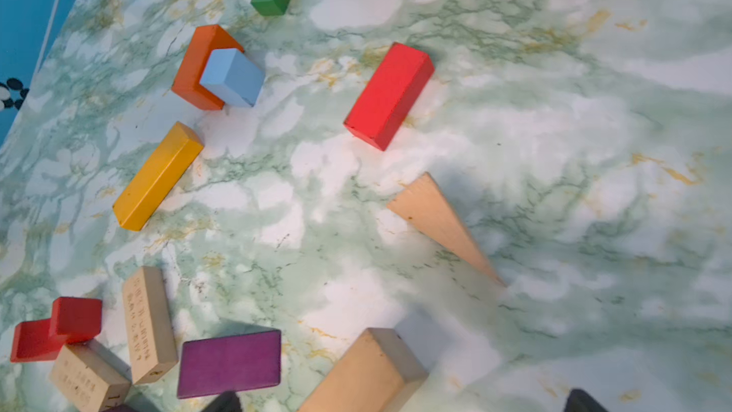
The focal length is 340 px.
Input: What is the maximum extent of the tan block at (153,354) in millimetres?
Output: around 76 millimetres
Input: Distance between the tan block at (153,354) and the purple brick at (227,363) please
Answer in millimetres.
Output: That's roughly 68 millimetres.
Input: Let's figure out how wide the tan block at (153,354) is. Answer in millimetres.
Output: Something like 31 millimetres.
